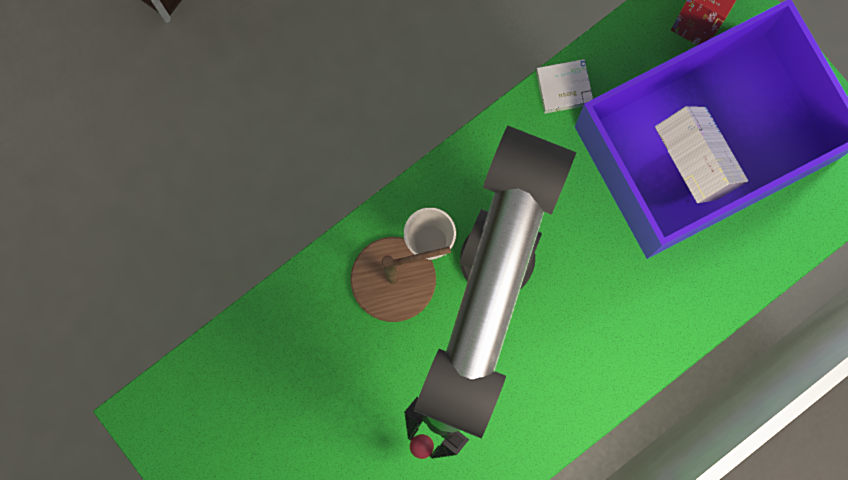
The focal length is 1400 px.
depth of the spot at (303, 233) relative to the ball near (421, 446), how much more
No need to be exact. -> roughly 3 ft
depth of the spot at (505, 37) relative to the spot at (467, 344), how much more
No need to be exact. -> roughly 4 ft
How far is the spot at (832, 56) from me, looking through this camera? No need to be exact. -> roughly 10 ft
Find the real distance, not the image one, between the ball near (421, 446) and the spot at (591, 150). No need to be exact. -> roughly 2 ft
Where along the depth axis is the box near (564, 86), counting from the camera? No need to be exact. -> roughly 8 ft
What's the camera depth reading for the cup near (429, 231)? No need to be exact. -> roughly 8 ft
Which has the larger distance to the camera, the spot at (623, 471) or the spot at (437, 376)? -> the spot at (623, 471)
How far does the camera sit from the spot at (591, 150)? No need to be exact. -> roughly 8 ft
